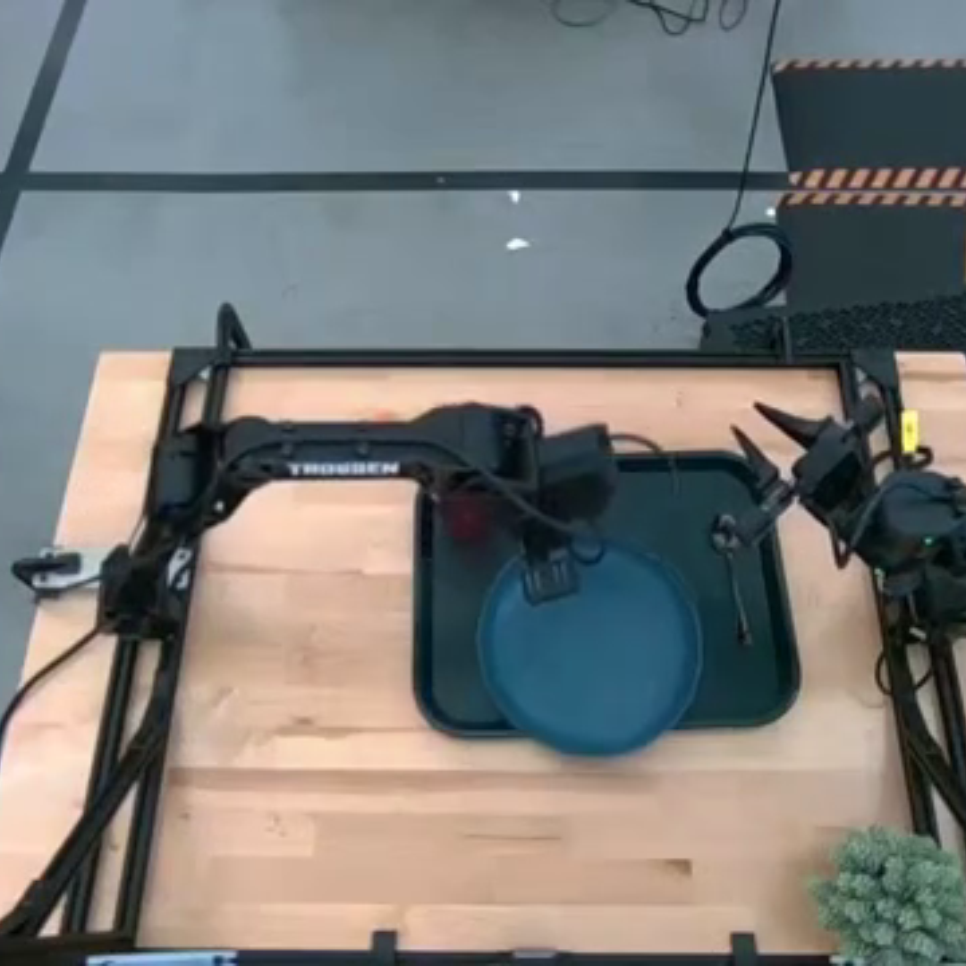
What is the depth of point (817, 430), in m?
0.79
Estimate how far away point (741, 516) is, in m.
0.79
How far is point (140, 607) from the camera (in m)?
0.91
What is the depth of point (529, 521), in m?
0.83
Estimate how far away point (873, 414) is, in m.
0.78
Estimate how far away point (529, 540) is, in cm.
87.0
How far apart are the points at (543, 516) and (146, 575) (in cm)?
40.7
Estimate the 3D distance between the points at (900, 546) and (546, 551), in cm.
32.3
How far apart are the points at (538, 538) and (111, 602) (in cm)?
45.0
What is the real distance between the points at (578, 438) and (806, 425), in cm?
23.0
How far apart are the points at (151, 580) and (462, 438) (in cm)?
39.8
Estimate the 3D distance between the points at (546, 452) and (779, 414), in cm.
24.3
